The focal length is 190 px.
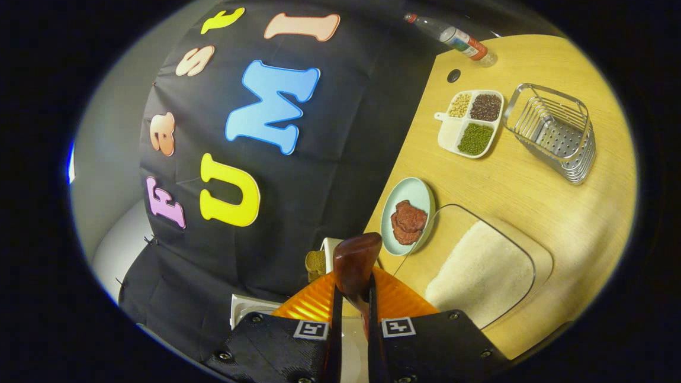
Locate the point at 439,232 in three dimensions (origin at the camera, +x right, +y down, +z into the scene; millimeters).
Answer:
(187, 91, 320)

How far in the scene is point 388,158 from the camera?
2.106 feet

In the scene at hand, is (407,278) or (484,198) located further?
(407,278)

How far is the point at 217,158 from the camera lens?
64.0cm

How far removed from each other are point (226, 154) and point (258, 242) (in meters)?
0.452

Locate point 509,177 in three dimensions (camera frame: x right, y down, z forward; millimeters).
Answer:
(240, -22, 190)

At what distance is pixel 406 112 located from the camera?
1.862ft

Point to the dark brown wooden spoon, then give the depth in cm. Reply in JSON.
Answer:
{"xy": [356, 263], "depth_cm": 9.8}

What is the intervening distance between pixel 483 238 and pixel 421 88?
58.0 centimetres

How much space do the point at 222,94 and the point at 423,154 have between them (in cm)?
75.0

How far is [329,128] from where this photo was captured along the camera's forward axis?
0.601 metres

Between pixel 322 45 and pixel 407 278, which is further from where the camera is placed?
pixel 322 45

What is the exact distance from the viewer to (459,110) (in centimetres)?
30.1

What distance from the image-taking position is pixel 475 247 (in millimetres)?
226

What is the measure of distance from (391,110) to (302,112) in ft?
0.977

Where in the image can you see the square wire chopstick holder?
(556, 132)

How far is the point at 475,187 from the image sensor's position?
0.259 metres

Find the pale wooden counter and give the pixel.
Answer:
(529,209)

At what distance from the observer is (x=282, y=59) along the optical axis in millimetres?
487

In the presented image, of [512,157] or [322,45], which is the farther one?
[322,45]
